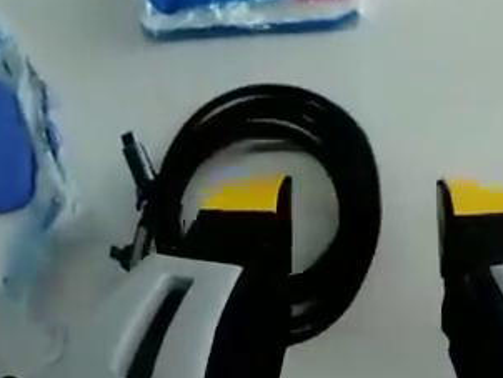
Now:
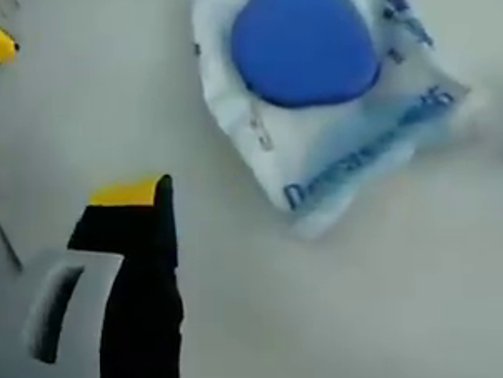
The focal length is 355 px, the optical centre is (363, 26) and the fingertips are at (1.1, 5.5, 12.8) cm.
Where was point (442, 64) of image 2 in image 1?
[56, 174]
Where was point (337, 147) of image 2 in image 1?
[18, 250]
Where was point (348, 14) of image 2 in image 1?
[17, 123]
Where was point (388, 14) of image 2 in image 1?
[38, 118]
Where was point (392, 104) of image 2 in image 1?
[40, 211]
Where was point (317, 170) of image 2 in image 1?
[12, 268]
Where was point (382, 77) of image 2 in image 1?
[36, 185]
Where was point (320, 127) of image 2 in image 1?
[12, 231]
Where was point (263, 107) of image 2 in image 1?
out of view
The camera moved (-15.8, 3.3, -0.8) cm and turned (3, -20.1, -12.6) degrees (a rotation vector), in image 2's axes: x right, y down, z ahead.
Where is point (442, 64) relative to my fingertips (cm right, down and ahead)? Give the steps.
Same point in image 1: (56, 174)
Lens distortion: too large to triangulate
Estimated depth: about 16.8 cm
Right of the camera = (x - centre x) * depth / focal length = (442 - 363) * 16.8 / 355 = 3.7 cm
Down from the camera = (y - centre y) * depth / focal length = (64 - 26) * 16.8 / 355 = 1.8 cm
Offset = (right, down, depth) - fingertips = (3.7, 1.8, 16.8) - (1.1, 5.5, 12.8) = (2.6, -3.7, 4.0) cm
Would the fingertips close on that exact spot? no
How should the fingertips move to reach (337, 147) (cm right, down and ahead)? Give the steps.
Same point in image 1: (18, 250)
Lens distortion: too large to triangulate
Estimated depth: about 15.8 cm
Right of the camera: about -1.2 cm
Down from the camera: about 5.6 cm
Offset = (right, down, depth) - fingertips = (-1.2, 5.6, 15.8) - (1.1, 5.5, 12.8) = (-2.3, 0.1, 3.0) cm
Would the fingertips close on that exact spot? no
